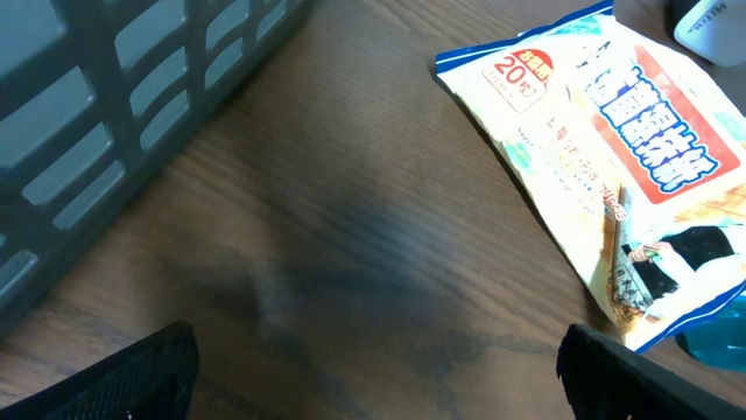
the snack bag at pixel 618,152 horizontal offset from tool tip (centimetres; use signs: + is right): 14.8
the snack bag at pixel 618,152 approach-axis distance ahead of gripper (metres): 0.151
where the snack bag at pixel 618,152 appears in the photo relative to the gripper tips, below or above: above
